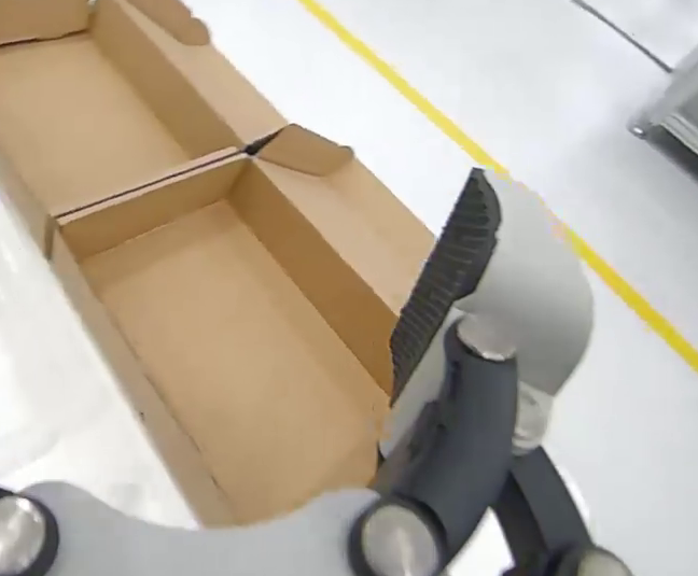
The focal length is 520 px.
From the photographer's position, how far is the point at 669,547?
63.66 inches

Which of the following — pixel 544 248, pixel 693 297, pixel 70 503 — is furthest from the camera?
pixel 693 297

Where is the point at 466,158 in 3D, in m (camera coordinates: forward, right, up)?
(2.117, 0.445, 0.500)

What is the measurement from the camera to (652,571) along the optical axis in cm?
155.4

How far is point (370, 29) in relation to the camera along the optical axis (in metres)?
2.357

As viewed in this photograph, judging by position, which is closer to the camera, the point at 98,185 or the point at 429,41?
the point at 98,185

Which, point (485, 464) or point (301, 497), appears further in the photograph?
point (301, 497)

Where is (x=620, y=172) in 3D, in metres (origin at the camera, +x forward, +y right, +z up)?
(2.547, 1.187, 0.515)

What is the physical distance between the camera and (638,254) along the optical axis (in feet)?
7.427

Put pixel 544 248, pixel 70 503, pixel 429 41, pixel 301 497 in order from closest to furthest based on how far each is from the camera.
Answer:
pixel 70 503
pixel 544 248
pixel 301 497
pixel 429 41

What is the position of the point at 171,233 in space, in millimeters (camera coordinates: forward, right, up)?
(492, -176, 50)

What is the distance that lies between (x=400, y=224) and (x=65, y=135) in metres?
0.429

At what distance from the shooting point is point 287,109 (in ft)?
5.943

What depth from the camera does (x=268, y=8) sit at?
2107 millimetres

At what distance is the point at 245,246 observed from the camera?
0.527 metres

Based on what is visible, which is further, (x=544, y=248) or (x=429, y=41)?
(x=429, y=41)

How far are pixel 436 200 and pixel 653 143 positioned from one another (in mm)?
1563

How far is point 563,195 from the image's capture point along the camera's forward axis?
2.275 metres

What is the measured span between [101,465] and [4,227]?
0.223 metres

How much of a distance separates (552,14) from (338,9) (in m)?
1.661

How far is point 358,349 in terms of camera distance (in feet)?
1.699

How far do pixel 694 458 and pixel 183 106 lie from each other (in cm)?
187.0

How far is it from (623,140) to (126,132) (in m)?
2.744
